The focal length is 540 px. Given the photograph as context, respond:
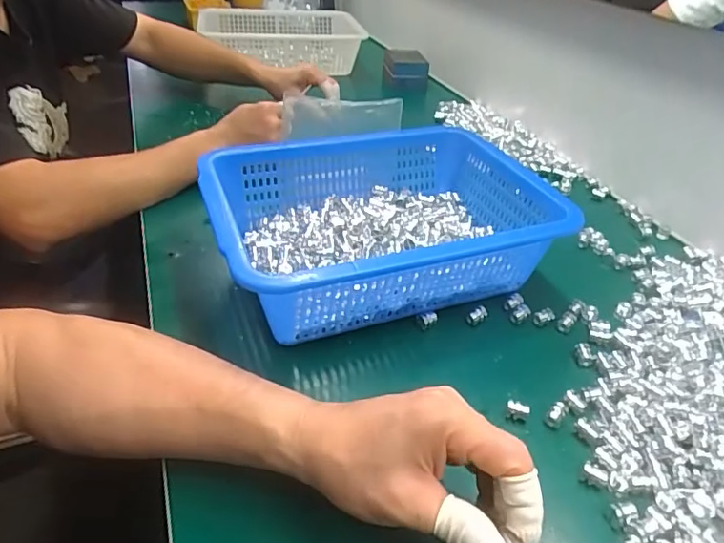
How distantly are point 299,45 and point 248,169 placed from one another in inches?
21.15

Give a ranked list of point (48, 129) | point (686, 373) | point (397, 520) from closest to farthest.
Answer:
1. point (397, 520)
2. point (686, 373)
3. point (48, 129)

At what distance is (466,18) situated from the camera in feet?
3.33

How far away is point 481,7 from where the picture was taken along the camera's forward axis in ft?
3.15

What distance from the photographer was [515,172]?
537mm

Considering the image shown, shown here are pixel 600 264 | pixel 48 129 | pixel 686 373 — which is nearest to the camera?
pixel 686 373

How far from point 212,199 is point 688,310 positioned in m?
0.43

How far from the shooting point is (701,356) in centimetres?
42.9

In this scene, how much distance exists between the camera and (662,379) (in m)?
0.42

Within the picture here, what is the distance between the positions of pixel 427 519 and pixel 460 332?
0.704 feet

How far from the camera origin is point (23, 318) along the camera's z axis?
1.223 feet

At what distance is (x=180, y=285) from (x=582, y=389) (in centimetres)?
35.6

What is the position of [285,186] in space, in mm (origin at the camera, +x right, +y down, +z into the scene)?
(-77, -88, 553)

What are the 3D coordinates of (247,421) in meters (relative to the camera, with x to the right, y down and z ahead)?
(-0.065, 0.084, 0.320)

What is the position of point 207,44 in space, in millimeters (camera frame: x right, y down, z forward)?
(-237, -351, 818)

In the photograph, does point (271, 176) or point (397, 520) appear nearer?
point (397, 520)

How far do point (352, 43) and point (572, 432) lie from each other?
802mm

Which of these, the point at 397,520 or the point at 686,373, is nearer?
the point at 397,520

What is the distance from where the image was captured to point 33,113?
704 millimetres

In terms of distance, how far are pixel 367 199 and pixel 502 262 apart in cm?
16.8

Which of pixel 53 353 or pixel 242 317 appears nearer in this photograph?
pixel 53 353

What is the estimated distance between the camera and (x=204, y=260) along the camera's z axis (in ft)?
1.78

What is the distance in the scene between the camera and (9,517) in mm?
938
